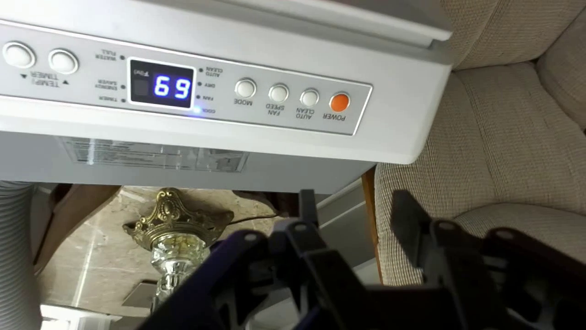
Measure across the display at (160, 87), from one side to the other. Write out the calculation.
True size ≈ 2.9 cm
Edges: (158, 105), (163, 64)
Apparent size = √((163 - 158)² + (105 - 64)²) = 41 px
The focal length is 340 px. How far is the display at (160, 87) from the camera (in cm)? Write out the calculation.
Distance from the camera = focal length × true size / apparent size = 340 × 2.9 / 41 = 24.0 cm
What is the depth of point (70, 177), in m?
0.328
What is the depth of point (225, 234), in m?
0.832
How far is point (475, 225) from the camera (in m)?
0.641
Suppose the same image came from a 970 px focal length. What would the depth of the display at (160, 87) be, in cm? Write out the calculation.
Distance from the camera = focal length × true size / apparent size = 970 × 2.9 / 41 = 68.6 cm
